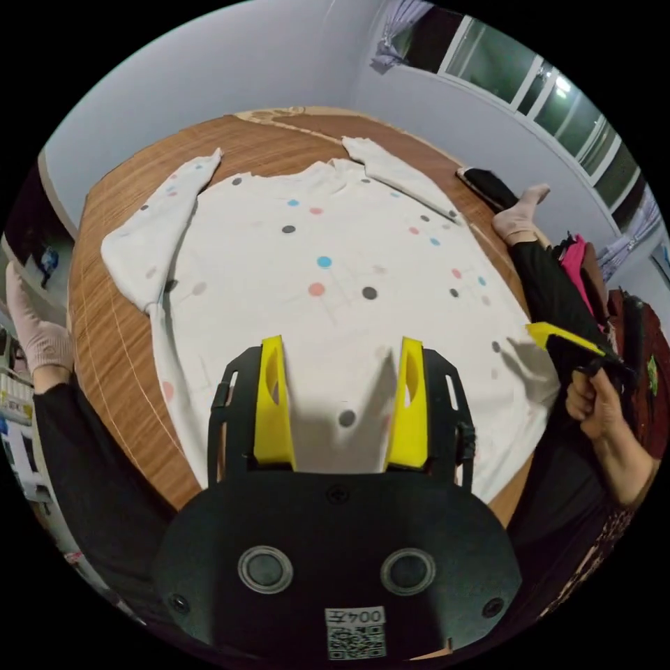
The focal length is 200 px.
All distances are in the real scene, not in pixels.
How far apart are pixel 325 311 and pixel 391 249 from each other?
0.544 ft

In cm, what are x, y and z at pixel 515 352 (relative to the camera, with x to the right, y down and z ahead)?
(33.7, 1.9, 28.4)

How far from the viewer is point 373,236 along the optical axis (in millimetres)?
303

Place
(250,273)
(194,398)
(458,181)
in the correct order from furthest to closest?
(458,181) > (250,273) > (194,398)

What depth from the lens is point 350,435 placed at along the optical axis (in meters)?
0.198

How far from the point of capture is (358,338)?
0.780 feet

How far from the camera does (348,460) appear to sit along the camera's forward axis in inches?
7.44

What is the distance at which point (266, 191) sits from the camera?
29.7cm

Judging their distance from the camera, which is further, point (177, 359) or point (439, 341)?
point (439, 341)

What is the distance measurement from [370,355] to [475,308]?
227 mm

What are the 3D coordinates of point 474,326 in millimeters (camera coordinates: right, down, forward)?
(226, -25, 282)

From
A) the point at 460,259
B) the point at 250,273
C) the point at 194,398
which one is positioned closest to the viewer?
the point at 194,398

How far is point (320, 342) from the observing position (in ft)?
0.745

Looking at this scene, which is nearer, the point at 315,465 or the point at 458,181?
the point at 315,465

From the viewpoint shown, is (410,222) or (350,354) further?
(410,222)

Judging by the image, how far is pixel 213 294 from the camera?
217 mm

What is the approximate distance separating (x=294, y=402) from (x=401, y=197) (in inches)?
18.17

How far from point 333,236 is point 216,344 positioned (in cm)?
23.1

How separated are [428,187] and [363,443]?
58.1 cm

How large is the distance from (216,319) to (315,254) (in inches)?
6.39

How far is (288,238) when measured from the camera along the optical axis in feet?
0.886

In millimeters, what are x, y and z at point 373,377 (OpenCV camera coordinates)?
(40, 41, 224)

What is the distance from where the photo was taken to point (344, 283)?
0.261 m
